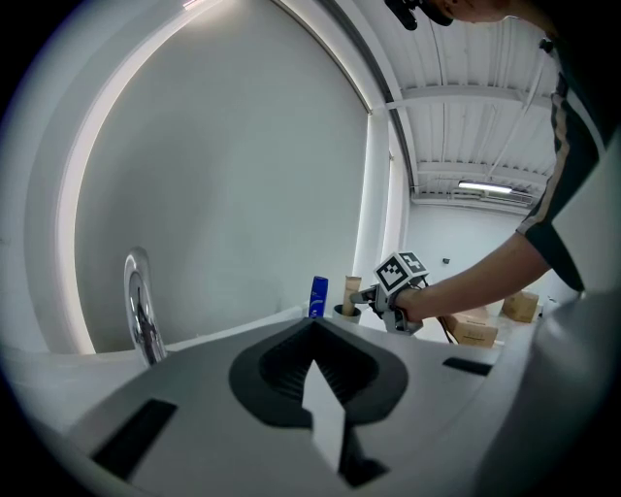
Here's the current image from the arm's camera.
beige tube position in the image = 353,291
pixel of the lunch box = No lunch box in this image
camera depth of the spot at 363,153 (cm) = 116.3
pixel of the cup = 345,311
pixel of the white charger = Can't see any white charger
